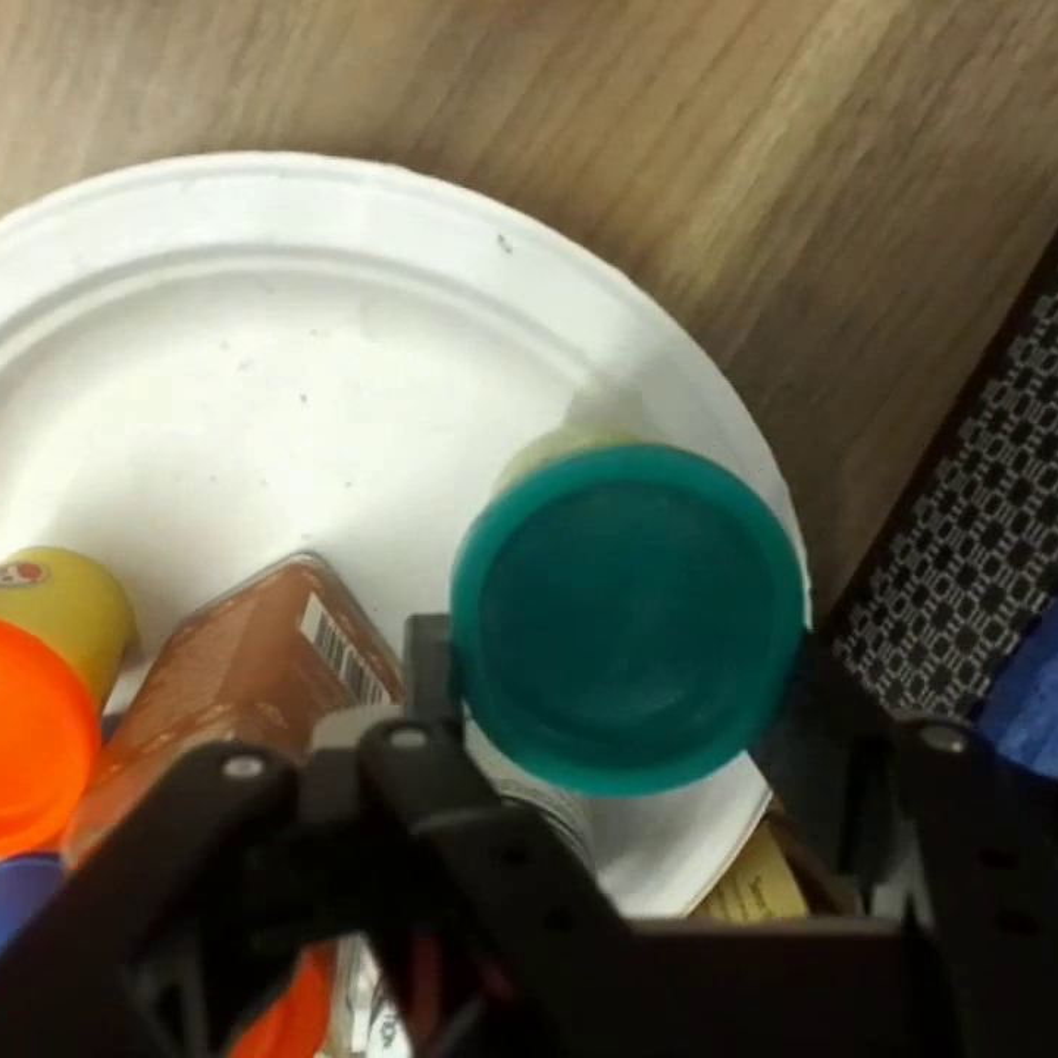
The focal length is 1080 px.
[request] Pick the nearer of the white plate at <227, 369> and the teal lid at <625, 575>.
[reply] The teal lid, I think.
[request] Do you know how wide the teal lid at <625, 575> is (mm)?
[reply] 50 mm
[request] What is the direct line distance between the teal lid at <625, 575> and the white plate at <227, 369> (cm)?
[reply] About 10.8 cm, straight-line.
